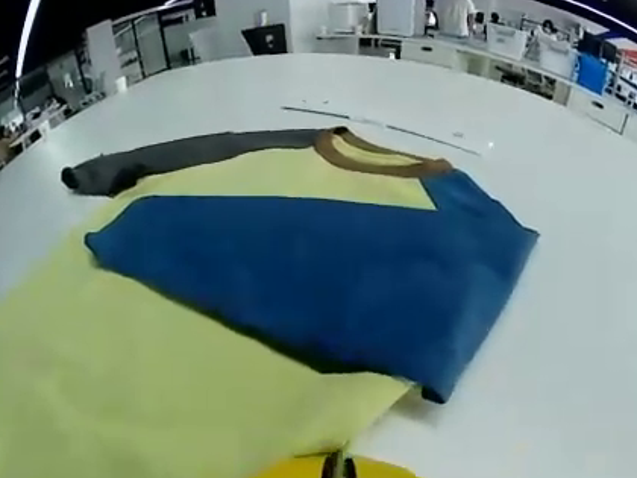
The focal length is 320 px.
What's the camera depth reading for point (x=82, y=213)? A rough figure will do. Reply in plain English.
I'd say 12 in.
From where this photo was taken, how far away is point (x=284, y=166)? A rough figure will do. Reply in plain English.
It's 11 in away.
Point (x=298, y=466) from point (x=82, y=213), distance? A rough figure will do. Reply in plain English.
~14 in
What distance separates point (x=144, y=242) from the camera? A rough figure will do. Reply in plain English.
The depth is 9 in.
